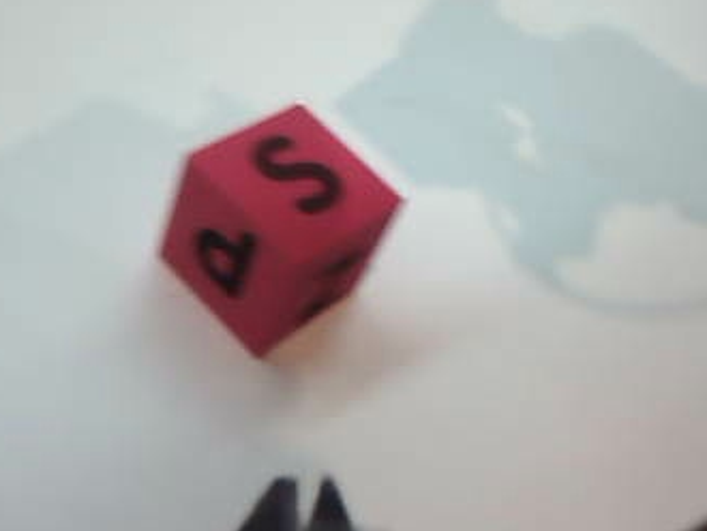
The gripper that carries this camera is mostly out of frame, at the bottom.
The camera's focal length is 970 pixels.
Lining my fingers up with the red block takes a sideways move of 0.03 metres to the left.
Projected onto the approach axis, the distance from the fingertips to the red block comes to 0.18 metres.
